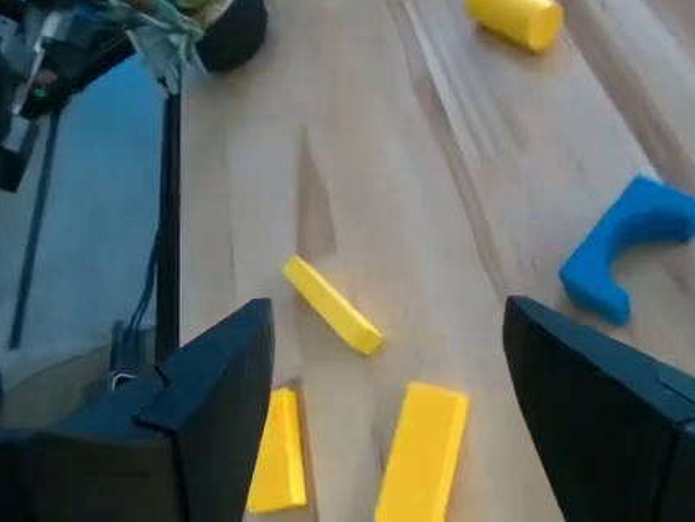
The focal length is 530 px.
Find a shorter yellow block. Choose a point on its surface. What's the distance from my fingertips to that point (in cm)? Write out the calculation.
Where the fingertips would meet: at (395, 318), depth ≈ 10.9 cm
Shorter yellow block: at (430, 425), depth ≈ 25.4 cm
Ahead = object depth - fingertip depth = 25.4 - 10.9 = 14.5 cm
Right of the fingertips ≈ 3.1 cm
Down from the fingertips ≈ 7.6 cm
Straight-line distance = sqrt(ahead^2 + right^2 + down^2) = sqrt(14.5^2 + 3.1^2 + 7.6^2) = 16.7 cm
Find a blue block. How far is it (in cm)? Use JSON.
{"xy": [653, 215], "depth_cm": 23.7}
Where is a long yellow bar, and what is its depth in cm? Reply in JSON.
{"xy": [343, 317], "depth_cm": 29.3}
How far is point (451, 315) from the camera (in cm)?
28.8
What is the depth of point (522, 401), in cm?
9.8
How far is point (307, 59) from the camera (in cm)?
44.7
